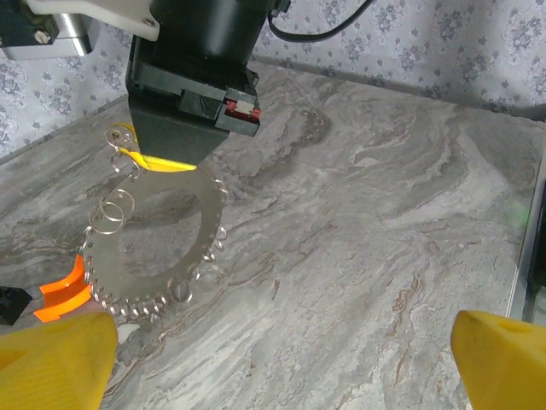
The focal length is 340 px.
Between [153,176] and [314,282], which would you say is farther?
[314,282]

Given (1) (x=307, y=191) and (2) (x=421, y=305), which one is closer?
(2) (x=421, y=305)

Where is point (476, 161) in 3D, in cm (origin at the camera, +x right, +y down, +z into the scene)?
(27.5, -6.0, 45.8)

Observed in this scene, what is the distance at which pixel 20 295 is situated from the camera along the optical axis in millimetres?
336

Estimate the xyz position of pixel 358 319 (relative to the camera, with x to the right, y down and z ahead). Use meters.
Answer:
(0.076, 0.105, 0.309)

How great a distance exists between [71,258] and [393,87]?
0.659 meters

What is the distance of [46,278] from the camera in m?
0.365

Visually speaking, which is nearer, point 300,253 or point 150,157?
point 150,157

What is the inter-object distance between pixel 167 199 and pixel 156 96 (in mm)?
276

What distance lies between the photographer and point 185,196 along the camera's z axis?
0.447 m

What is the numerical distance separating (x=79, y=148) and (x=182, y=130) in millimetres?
449

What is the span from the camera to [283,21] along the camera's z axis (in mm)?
758

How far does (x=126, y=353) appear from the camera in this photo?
30.0 centimetres

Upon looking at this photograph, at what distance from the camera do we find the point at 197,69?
16.1 cm

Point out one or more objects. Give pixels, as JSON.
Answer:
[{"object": "silvery fringed metal keyring", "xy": [207, 218]}]

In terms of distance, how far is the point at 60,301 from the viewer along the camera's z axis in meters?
0.324

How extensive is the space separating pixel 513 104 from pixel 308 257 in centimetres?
51.4

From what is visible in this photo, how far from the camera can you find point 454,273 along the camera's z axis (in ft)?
1.102
